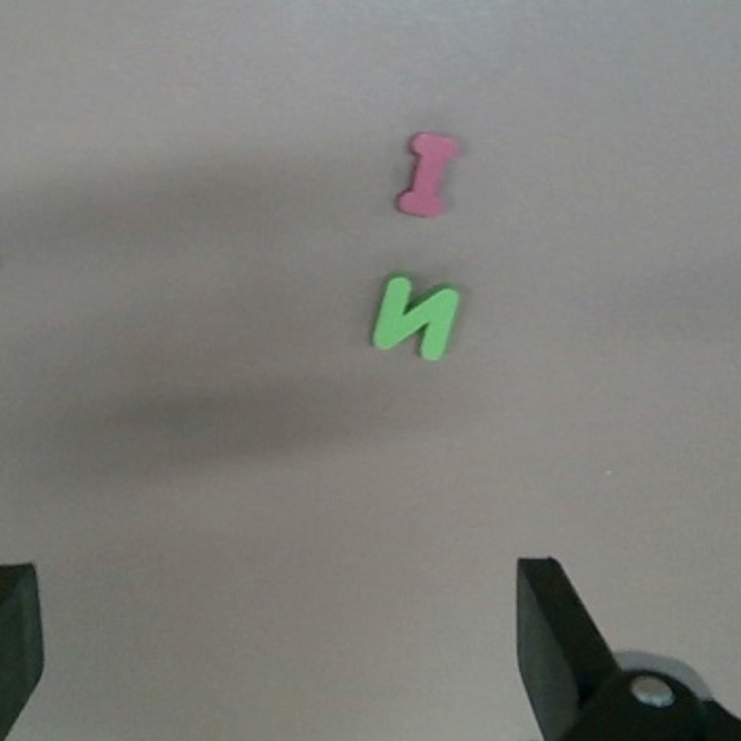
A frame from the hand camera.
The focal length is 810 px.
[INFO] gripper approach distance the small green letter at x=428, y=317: 17.2 cm
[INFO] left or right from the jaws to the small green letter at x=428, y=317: right
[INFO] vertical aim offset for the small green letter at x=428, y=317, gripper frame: 2.4 cm up
